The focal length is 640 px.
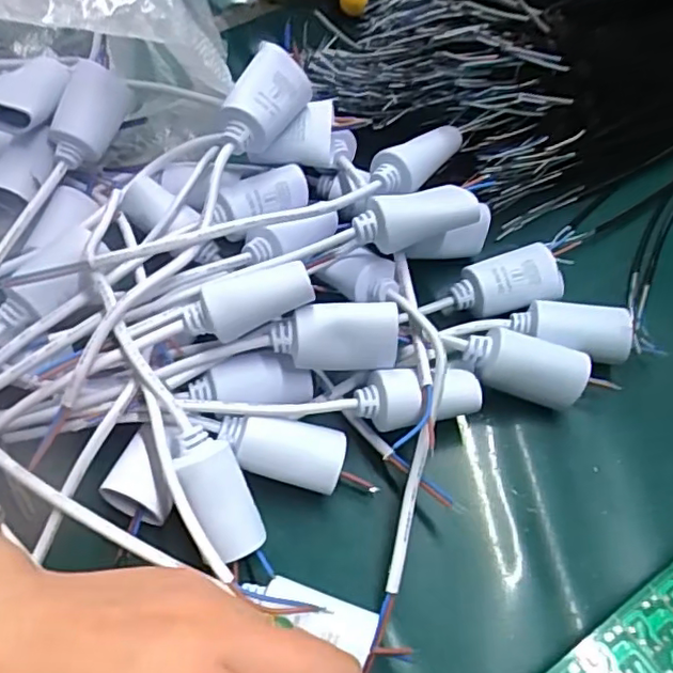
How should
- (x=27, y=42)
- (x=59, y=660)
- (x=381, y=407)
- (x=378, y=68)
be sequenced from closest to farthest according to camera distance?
(x=59, y=660) → (x=381, y=407) → (x=378, y=68) → (x=27, y=42)

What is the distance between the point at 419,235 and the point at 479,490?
114 mm

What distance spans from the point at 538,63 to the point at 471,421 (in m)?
0.171

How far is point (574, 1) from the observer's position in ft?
1.053

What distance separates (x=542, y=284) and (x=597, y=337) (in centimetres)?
3.4

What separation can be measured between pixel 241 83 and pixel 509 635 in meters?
0.258

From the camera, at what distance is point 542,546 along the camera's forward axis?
0.267m

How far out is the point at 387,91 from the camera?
0.331 metres

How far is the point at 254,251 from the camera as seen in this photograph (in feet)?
0.970

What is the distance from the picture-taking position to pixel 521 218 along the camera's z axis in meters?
0.345

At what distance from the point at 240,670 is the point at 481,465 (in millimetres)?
138

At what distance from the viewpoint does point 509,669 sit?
24.5cm

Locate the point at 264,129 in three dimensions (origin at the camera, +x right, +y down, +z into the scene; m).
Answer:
(-0.032, -0.092, 0.286)

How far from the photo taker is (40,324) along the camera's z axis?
0.271 m

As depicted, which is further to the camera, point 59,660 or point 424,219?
point 424,219

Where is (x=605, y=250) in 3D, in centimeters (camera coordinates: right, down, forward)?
(13.8, -4.4, 33.2)

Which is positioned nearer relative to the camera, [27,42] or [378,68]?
[378,68]

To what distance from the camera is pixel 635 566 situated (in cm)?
26.1

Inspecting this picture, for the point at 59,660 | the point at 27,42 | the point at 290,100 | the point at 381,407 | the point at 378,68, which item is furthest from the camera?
the point at 27,42

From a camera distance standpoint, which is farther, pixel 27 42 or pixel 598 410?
pixel 27 42

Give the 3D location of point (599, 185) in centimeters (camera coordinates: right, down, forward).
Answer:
(14.2, -8.2, 34.8)

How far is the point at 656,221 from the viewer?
34.2 cm

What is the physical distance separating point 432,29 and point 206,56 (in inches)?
4.41
